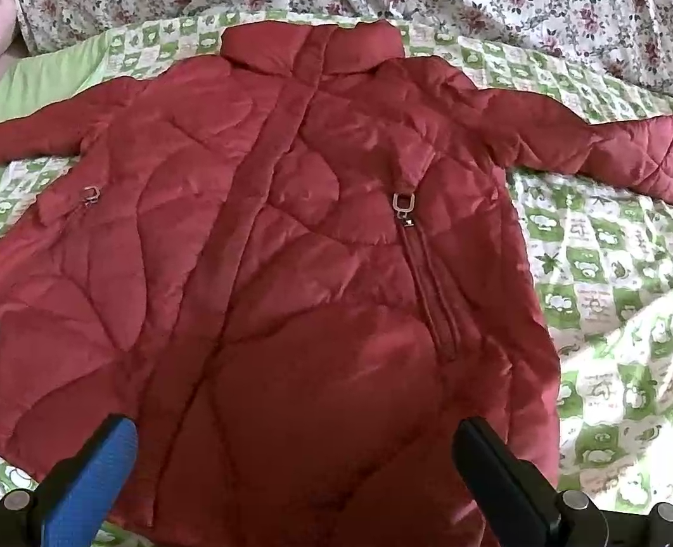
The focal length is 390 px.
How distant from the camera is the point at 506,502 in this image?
0.074 meters

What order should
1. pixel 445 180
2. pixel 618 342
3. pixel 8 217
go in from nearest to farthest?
pixel 618 342
pixel 445 180
pixel 8 217

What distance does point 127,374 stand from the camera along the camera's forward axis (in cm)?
23.6

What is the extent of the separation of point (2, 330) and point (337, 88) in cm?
45.1

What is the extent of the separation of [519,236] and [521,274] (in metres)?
0.043

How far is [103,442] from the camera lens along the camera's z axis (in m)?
0.078

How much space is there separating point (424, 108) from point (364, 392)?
0.323 m

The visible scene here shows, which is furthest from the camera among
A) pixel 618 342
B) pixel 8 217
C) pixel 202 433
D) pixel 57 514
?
pixel 8 217

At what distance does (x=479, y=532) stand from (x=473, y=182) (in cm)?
27.2

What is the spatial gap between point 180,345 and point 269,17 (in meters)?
0.564

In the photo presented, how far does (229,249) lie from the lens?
11.46 inches

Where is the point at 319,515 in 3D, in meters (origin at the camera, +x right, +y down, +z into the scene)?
(-0.005, 0.103, 0.144)

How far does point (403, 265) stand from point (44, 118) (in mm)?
578

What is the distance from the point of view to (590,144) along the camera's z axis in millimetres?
313

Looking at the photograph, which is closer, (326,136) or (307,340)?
(307,340)

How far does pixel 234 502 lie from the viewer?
0.168 m

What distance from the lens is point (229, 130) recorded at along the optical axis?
38.7cm

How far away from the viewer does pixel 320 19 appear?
0.545 meters

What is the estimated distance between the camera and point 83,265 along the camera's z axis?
285 millimetres

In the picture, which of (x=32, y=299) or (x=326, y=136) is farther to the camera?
(x=326, y=136)

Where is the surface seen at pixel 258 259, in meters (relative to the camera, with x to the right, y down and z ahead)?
(-0.057, -0.011, 0.283)

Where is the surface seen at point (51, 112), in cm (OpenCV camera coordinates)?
(-43.3, -26.7, 45.1)
